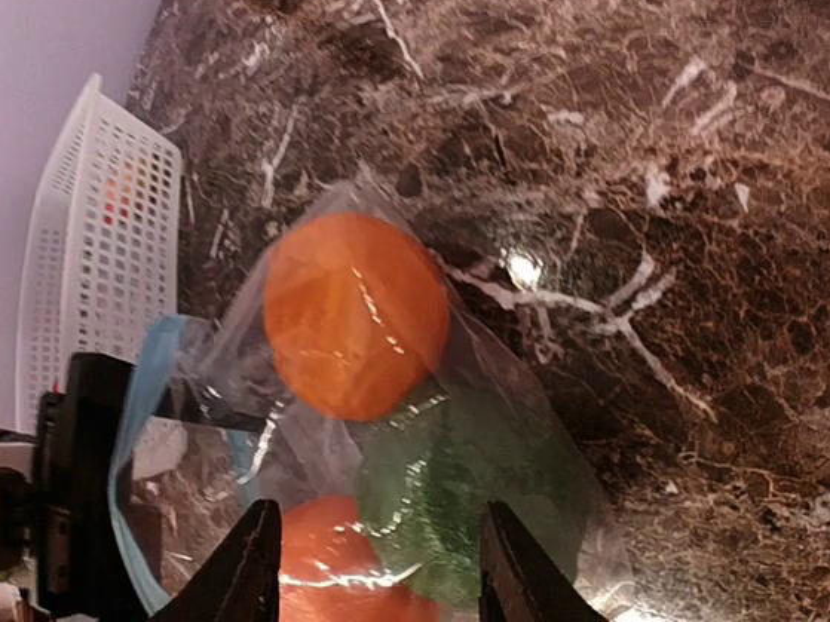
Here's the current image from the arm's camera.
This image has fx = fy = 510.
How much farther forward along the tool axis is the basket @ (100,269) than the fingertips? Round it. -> 9 in
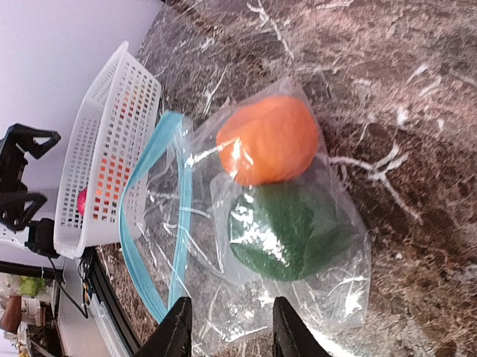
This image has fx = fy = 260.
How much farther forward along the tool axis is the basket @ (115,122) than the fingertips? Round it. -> 10 in
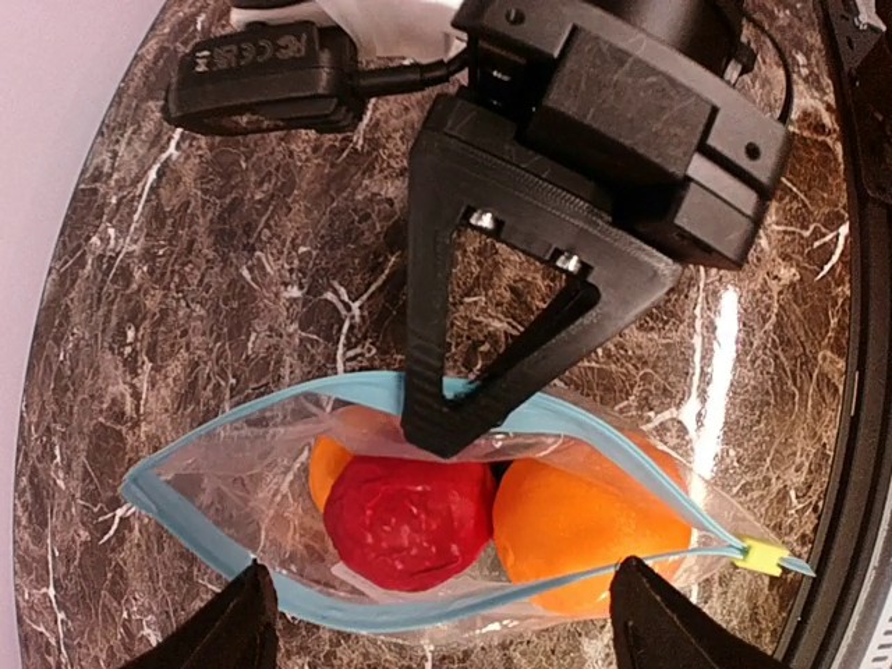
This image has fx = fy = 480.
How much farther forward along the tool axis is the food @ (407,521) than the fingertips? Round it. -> 2 in
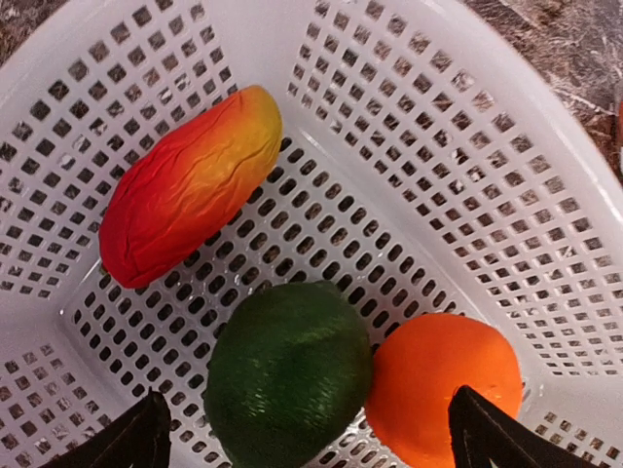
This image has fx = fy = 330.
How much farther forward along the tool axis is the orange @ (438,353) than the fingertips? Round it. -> 1 in
